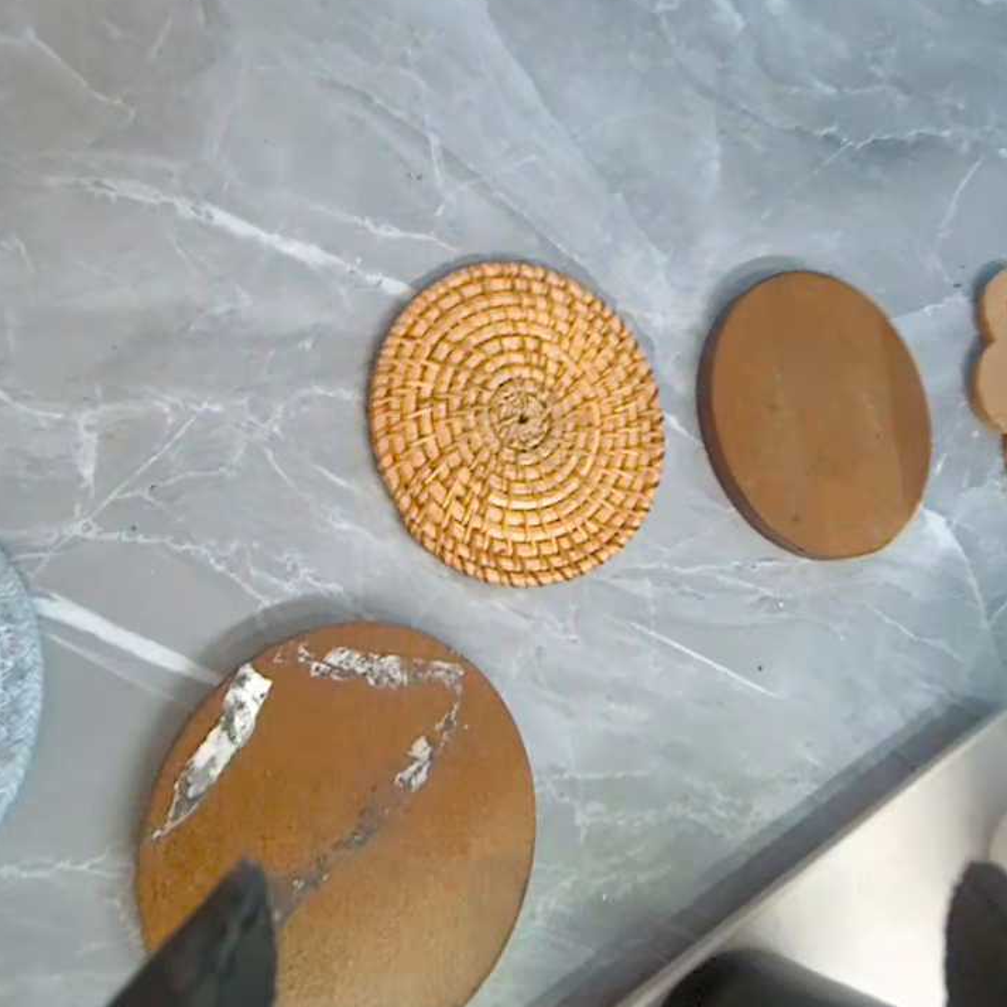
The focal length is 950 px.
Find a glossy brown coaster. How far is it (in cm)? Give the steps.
Pixel: (352, 770)
Opposite edges: (208, 699), (482, 982)
Apparent size = √((482 − 208)² + (982 − 699)²) = 394 px
Actual size ≈ 11.0 cm
Distance from the camera = focal length × actual size ÷ apparent size = 950 × 11.0 ÷ 394 = 26.5 cm
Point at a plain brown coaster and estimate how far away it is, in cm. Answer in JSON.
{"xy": [812, 411], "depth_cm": 37.6}
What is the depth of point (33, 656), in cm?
24.6
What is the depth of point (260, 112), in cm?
31.7
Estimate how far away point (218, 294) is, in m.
0.29
